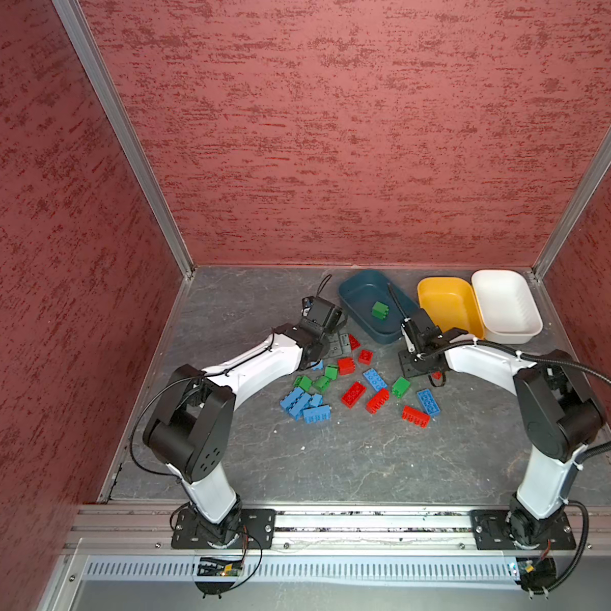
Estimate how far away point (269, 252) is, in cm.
123.0
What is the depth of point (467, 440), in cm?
88.1
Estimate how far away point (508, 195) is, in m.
1.053
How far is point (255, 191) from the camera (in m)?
1.043
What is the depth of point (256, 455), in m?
0.858
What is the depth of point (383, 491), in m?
0.811
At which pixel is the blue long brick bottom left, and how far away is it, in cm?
(312, 415), 89.0 cm
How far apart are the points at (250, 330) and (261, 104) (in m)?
0.597
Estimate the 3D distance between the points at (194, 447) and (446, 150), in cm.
86.6
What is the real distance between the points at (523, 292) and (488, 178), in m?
0.359
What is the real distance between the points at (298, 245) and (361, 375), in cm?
48.4
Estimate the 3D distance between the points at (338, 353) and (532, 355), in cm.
41.7
